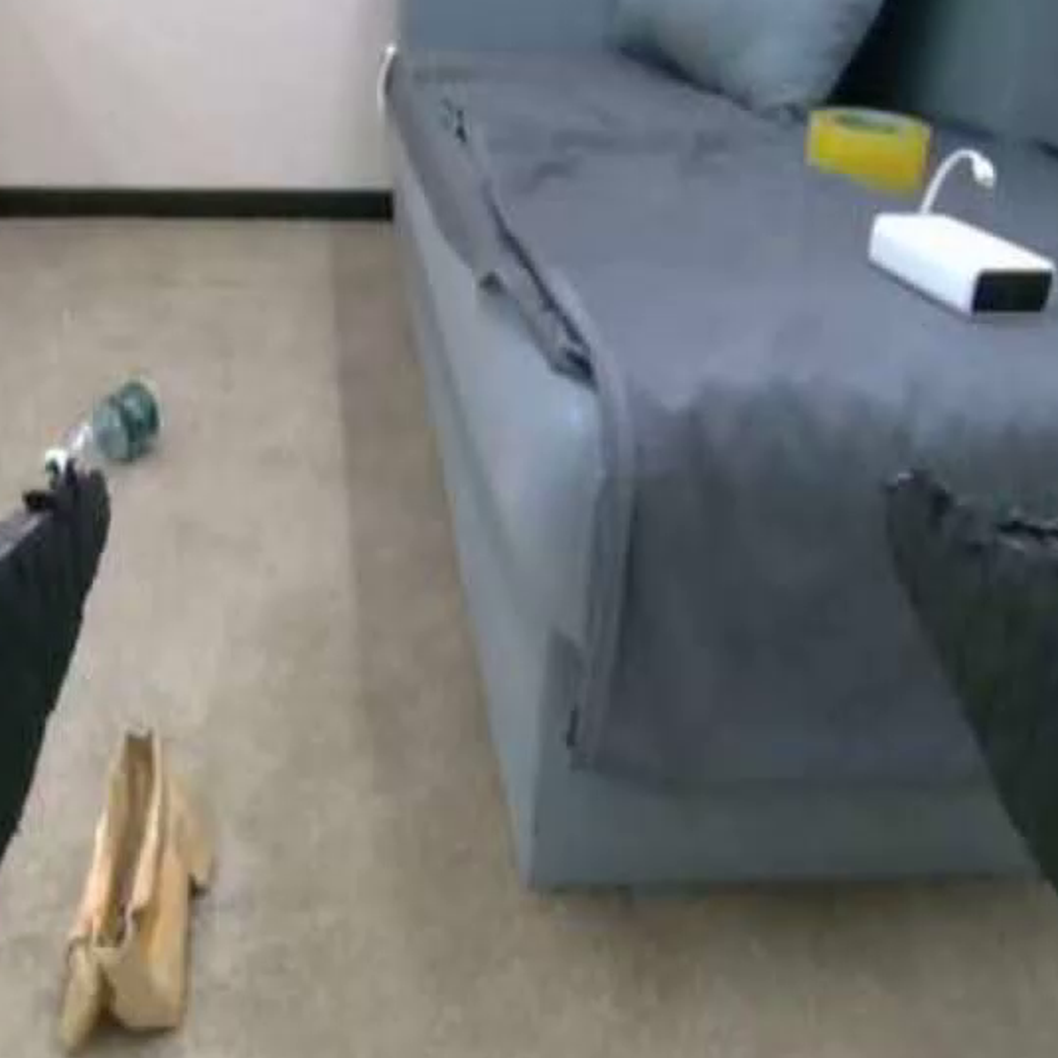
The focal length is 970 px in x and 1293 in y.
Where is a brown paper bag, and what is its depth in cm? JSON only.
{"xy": [131, 901], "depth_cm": 61.7}
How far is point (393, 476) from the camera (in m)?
1.177
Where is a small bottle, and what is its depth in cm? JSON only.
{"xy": [111, 425], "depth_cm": 114.4}
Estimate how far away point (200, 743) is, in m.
0.809
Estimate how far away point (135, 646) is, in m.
0.905
